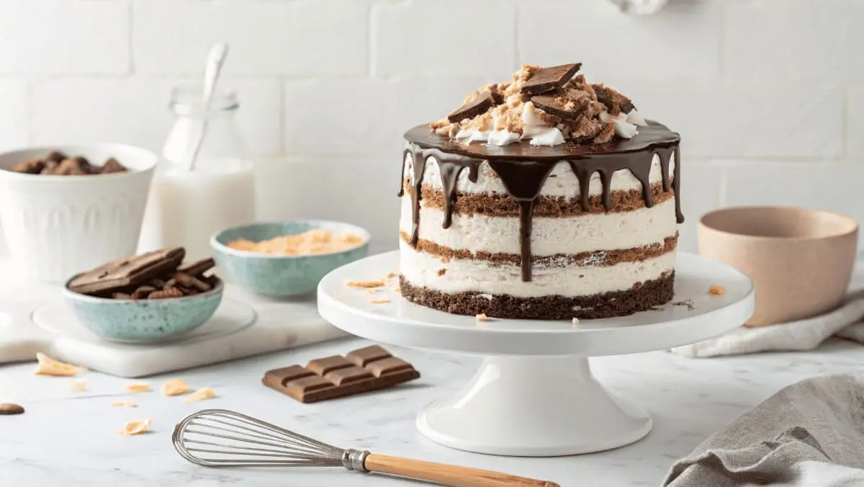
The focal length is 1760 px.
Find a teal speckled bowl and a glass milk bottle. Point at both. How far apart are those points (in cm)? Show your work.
Teal speckled bowl: pixel (142, 314), depth: about 111.6 cm
Glass milk bottle: pixel (204, 180), depth: about 132.5 cm
Offset in the image plane: about 9.3 cm
Depth offset = 132.5 - 111.6 = 20.9 cm
Total distance = sqrt(offset in the image plane^2 + depth offset^2) = sqrt(9.3^2 + 20.9^2) = 22.9 cm
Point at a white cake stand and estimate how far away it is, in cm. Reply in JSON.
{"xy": [536, 359], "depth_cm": 99.7}
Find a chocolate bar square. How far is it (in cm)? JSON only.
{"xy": [340, 374], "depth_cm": 108.8}
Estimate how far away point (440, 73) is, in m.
1.404
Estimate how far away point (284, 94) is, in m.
1.422
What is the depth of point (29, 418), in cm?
103.6
